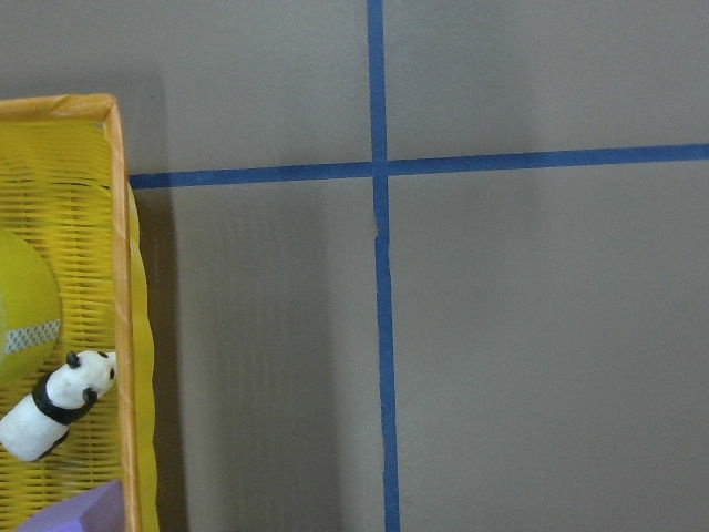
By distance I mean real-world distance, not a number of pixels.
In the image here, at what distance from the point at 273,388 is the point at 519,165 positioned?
8.77 inches

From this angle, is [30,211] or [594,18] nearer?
[594,18]

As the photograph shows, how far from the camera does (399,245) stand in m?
0.343

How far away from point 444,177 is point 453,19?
0.340 ft

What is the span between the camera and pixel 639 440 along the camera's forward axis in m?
0.335

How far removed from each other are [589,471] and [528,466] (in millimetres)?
39

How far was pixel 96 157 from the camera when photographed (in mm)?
323

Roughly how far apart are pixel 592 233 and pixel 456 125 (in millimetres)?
112

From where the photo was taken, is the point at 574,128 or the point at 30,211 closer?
the point at 574,128

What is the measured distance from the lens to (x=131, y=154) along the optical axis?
0.355 meters

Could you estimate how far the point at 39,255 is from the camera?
0.353 meters

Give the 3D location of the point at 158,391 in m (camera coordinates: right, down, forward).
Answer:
(-0.137, 0.089, 0.357)

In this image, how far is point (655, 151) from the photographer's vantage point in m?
0.328

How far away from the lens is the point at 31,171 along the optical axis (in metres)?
0.342

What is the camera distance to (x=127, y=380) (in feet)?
0.944

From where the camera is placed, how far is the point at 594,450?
0.337 meters

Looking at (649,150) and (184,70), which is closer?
(649,150)

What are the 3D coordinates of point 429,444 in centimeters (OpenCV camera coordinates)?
(4.9, 12.2, 34.5)

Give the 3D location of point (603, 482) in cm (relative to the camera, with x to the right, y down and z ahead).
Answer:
(16.3, 14.4, 33.7)

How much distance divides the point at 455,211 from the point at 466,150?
41mm

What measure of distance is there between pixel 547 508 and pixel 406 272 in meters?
0.183
